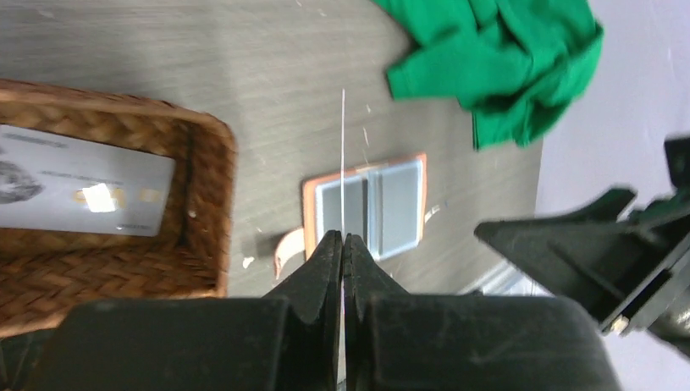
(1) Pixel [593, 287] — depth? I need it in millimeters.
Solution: Around 222 mm
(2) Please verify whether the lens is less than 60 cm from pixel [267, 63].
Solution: Yes
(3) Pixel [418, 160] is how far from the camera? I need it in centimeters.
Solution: Around 39.2 cm
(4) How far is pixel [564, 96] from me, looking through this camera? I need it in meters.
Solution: Around 0.431 m
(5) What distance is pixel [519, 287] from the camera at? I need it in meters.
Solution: Around 0.650 m
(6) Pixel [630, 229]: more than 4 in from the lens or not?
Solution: Yes
